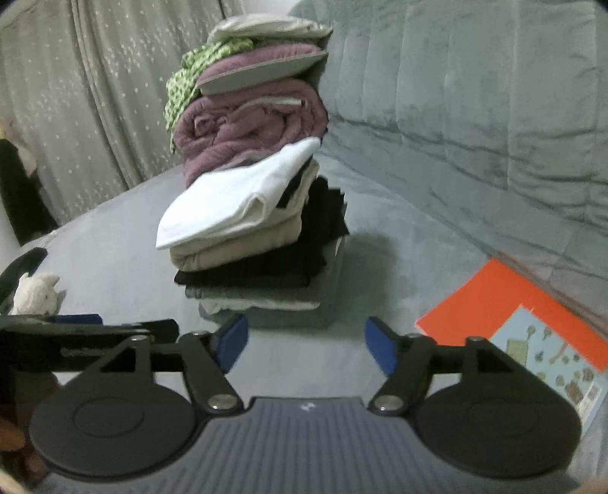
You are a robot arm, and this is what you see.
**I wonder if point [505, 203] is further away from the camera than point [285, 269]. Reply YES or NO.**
YES

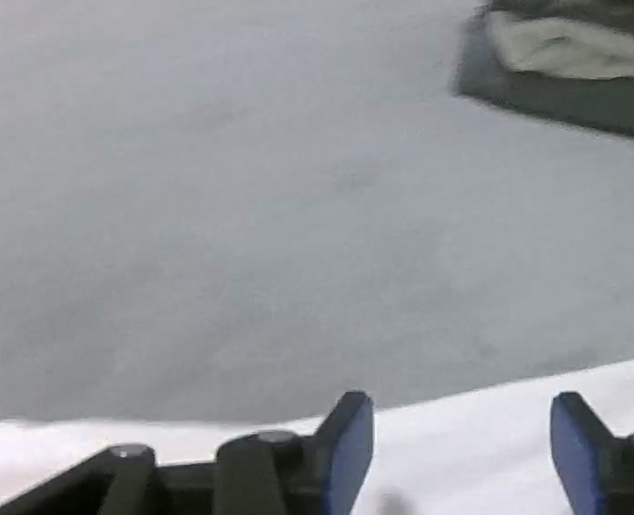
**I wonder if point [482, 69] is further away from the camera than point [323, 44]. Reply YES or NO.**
NO

